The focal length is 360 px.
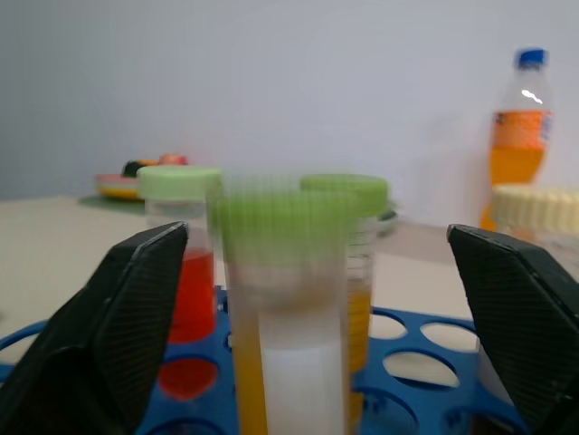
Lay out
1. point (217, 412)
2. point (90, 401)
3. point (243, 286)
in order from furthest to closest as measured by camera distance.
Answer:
point (217, 412)
point (243, 286)
point (90, 401)

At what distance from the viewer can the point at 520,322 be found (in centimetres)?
6.8

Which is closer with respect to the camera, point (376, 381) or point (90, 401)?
point (90, 401)

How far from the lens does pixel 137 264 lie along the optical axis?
0.07 meters

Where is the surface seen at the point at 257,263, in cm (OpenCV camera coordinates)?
(-0.6, 1.0, 7.8)

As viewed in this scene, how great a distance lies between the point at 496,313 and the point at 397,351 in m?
0.09

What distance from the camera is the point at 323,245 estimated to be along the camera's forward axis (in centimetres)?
8.0

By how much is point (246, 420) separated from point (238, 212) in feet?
0.18

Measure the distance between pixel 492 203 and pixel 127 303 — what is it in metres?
0.12

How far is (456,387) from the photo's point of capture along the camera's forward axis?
5.28 inches

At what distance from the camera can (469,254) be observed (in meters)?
0.09

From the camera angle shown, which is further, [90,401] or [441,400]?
[441,400]

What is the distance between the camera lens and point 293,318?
0.08m

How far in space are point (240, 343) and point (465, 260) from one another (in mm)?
60

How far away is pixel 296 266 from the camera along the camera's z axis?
0.260 ft

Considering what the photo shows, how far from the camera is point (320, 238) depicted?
7.9 cm

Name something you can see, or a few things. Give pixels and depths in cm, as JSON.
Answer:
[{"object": "green-capped yellow tube", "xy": [288, 309], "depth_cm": 8.2}]

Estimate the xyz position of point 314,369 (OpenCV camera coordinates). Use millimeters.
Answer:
(7, 38, 88)
